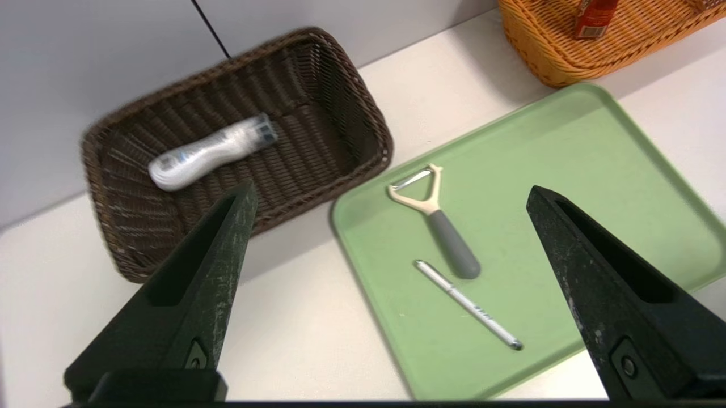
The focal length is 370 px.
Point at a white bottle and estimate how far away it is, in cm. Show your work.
Location: (188, 162)
Edge pixels: (153, 180), (270, 122)
Size in the image = √((270 − 153)² + (180 − 122)²) = 131 px
True size ≈ 15.2 cm
Depth = focal length × true size / size in the image = 370 × 15.2 / 131 = 42.9 cm
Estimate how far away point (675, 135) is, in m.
0.446
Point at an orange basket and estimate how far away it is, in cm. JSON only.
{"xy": [565, 60], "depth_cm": 41.8}
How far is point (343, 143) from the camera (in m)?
0.470
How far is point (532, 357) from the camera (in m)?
0.378
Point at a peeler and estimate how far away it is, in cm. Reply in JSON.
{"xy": [467, 268], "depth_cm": 39.6}
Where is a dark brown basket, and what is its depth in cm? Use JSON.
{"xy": [293, 80], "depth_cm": 45.5}
